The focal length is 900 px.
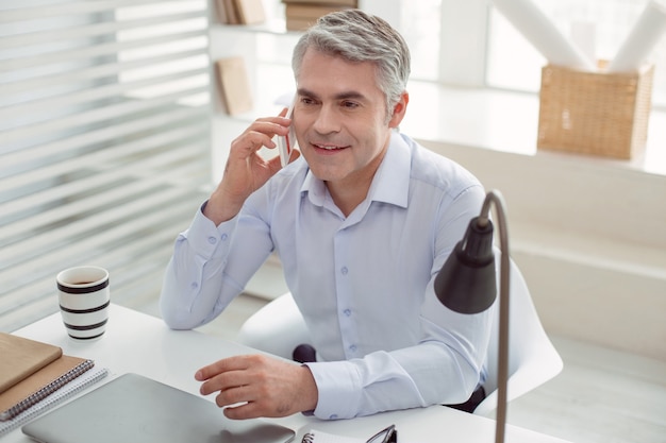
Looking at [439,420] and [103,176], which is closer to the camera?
[439,420]

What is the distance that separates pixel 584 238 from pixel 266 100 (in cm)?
145

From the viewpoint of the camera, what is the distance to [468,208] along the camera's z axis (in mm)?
1761

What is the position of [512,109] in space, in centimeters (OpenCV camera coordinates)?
(72, -45, 361)

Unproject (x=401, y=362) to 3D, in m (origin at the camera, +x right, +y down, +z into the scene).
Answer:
(0.12, 0.25, 1.57)

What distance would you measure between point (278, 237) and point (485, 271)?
941 millimetres

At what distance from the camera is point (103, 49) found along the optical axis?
10.5ft

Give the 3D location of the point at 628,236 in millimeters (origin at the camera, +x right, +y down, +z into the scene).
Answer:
(1043, 53, 3191)

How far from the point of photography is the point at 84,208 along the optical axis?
10.7 feet

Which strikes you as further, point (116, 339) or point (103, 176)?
point (103, 176)

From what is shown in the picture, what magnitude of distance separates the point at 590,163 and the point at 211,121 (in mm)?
1496

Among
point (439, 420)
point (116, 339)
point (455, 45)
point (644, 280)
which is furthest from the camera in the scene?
point (455, 45)

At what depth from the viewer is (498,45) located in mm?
3740

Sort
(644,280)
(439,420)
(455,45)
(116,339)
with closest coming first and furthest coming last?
(439,420), (116,339), (644,280), (455,45)

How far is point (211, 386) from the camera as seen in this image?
1.45 meters

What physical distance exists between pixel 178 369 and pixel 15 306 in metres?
1.77

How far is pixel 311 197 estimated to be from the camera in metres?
1.89

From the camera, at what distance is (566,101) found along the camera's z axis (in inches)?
124

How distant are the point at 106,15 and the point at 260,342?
2.24 metres

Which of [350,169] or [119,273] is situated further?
[119,273]

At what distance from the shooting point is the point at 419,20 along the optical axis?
151 inches

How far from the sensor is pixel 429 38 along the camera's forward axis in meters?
3.85

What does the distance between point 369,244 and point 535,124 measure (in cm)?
184
